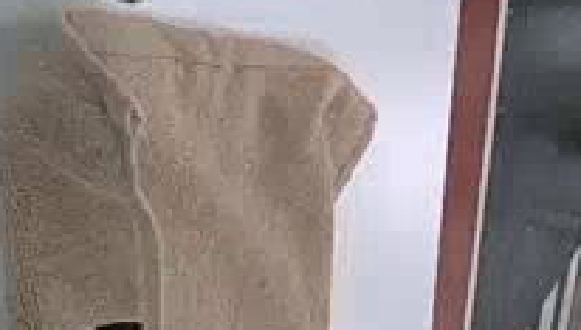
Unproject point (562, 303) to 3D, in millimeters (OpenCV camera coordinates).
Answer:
(2786, 1425, 5919)

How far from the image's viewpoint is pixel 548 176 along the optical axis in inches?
171.84

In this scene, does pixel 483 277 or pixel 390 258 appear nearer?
pixel 390 258

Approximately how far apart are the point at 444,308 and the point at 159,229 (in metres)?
2.943

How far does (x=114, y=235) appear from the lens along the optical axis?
12.79 inches

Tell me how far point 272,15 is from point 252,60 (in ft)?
0.116

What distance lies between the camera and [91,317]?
32.9 cm

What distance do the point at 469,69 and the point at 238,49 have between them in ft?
8.147

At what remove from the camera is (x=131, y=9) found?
1.019ft

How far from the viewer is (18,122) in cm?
28.6

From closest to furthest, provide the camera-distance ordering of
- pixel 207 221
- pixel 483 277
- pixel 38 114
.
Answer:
pixel 38 114, pixel 207 221, pixel 483 277

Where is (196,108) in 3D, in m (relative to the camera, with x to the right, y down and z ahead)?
(-0.050, -0.031, 0.346)

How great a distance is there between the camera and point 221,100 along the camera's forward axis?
1.180 feet

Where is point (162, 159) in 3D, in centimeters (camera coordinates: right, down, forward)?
(-6.5, -0.3, 33.1)

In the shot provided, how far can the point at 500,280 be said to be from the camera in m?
3.863

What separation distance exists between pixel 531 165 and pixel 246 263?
390.0 cm

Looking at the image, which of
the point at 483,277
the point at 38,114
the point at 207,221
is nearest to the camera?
the point at 38,114

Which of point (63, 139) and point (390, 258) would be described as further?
point (390, 258)

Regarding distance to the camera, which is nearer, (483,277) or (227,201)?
(227,201)

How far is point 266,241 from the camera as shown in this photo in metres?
0.406

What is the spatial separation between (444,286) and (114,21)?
2901 millimetres

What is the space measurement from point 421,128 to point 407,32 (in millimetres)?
92

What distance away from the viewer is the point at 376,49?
470 mm
